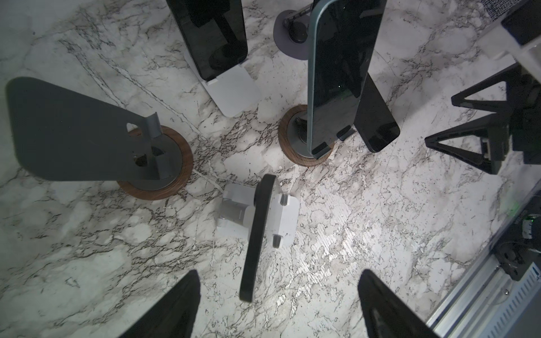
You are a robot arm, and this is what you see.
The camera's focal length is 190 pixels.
1. Of pixel <174, 143> and pixel <388, 101>, which sits deeper in the scene?
Of pixel <174, 143> and pixel <388, 101>, the one sitting further away is pixel <388, 101>.
2. What's the depth to pixel <444, 267>?
From the viewpoint of this photo, pixel <444, 267> is 13.2 in away.
3. Estimate the real-world distance between pixel <444, 267> and pixel <214, 89>.
The actual distance between pixel <444, 267> and pixel <214, 89> is close to 18.7 in.
4. Pixel <214, 89> closer than pixel <183, 17>?
No.
